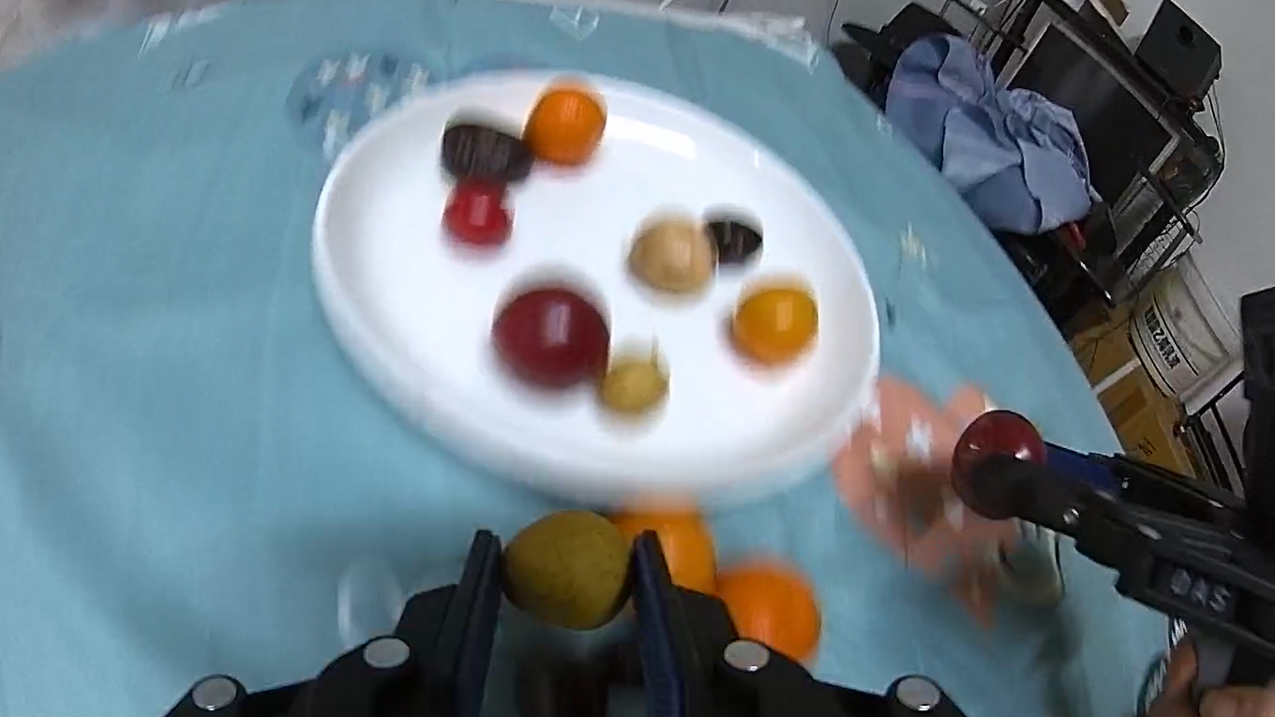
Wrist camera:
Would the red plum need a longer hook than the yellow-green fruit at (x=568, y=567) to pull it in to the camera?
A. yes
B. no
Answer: A
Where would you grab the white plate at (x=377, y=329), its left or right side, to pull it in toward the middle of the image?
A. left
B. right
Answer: B
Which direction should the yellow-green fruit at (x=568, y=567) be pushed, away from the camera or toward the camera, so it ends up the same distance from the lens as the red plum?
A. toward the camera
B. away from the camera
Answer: B
